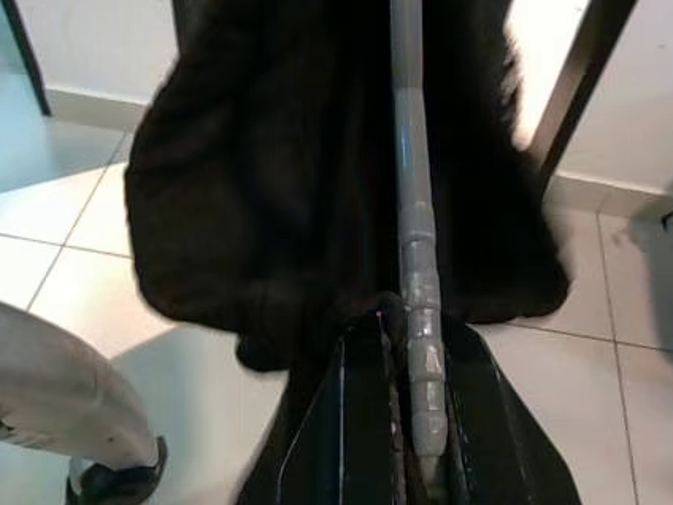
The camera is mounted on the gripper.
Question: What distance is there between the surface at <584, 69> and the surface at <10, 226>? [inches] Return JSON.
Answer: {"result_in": 40.1}

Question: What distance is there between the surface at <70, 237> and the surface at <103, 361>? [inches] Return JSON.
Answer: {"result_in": 22.7}

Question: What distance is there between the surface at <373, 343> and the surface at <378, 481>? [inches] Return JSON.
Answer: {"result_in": 0.9}

